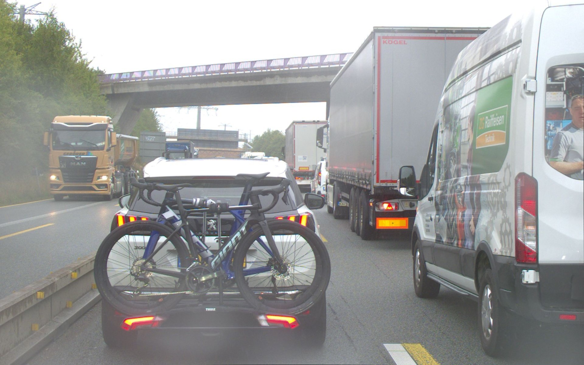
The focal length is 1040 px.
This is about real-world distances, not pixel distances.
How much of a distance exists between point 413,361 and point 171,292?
196 centimetres

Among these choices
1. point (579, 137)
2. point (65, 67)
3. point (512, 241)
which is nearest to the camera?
point (579, 137)

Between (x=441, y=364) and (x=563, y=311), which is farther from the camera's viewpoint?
(x=441, y=364)

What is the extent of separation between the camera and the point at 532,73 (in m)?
7.26

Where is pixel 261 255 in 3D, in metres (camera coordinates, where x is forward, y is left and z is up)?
(7.55, 0.21, -0.55)

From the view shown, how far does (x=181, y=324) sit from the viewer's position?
7.06 meters

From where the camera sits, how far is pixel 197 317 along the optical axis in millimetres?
7106

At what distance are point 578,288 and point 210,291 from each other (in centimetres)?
249

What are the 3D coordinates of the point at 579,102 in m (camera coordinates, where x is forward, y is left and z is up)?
(7.08, -1.97, 0.51)

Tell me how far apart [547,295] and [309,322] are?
1629 mm

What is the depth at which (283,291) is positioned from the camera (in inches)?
293

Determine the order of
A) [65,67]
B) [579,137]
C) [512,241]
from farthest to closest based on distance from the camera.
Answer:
[65,67] → [512,241] → [579,137]

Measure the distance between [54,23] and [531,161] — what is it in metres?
64.0

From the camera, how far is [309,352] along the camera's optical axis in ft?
23.4

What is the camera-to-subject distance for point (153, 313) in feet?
23.5

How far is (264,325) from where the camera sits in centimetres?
716

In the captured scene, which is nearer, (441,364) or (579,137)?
(579,137)

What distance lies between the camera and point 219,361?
708 centimetres

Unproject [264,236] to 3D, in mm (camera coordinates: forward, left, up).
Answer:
(7210, 174, -395)

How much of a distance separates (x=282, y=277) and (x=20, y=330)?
80.7 inches

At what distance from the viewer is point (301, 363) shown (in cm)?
713

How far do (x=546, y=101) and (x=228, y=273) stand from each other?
249 centimetres

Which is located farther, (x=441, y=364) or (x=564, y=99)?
(x=441, y=364)
